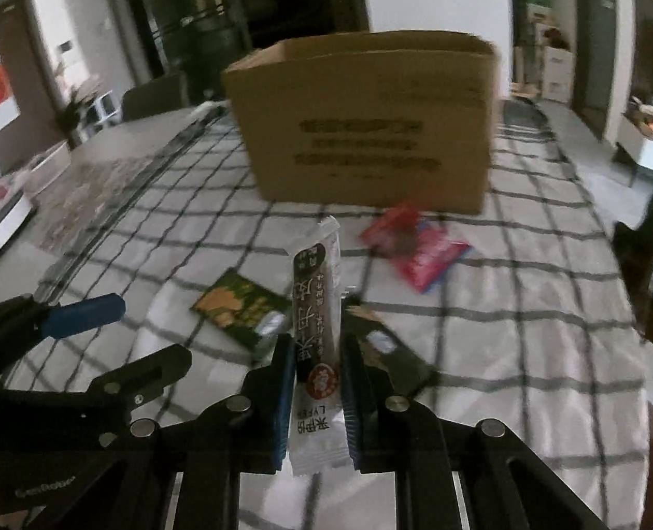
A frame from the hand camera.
Estimate depth: point (84, 68). -> 60.1 inches
Is it the snack stick at (318, 314) or point (433, 360) that's farther from the camera? -> point (433, 360)
How distant is point (215, 157) from the snack stick at (318, 314)? -> 16.6 inches
Estimate the distance from the camera to point (215, 157). -> 18.1 inches
Which is closer: point (111, 100), point (436, 267)? -> point (436, 267)
I'd like to know the distance between point (436, 267) and point (433, 360). -> 2.7 inches
Looking at this photo, would you say point (202, 219) is nearer to the camera than point (357, 520)? Answer yes or no. -> no
